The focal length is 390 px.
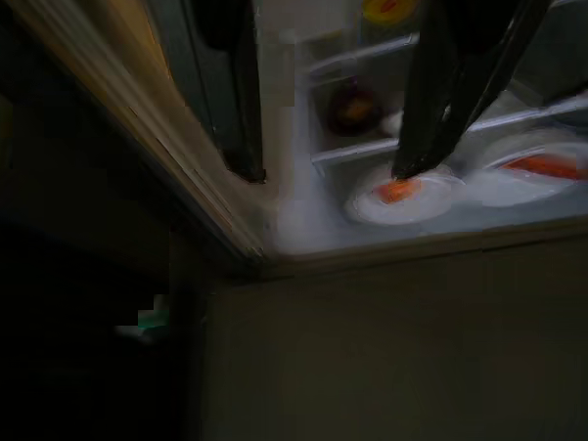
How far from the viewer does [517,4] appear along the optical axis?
0.06 m

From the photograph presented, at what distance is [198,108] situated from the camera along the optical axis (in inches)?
3.01

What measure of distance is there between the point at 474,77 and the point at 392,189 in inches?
17.20

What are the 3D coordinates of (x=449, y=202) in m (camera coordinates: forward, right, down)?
(0.504, 0.204, -0.023)

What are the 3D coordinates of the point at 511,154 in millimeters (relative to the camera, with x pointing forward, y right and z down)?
(471, 267, -82)

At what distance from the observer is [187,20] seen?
2.51 inches

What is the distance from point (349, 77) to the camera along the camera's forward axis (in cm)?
61.0

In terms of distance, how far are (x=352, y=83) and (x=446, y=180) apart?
0.733 ft

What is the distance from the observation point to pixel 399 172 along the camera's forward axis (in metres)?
0.11

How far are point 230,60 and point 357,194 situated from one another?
1.608ft

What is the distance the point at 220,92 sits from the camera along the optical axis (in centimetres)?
7.3

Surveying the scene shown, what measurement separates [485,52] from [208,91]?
5.0 cm

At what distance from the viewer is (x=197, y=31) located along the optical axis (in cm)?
6.5

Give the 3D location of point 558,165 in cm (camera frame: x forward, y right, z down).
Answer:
(45.6, 31.6, -6.5)

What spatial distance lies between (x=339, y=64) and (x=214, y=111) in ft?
1.90

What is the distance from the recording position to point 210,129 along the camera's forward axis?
8.1 centimetres

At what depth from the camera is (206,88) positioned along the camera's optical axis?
0.239 ft
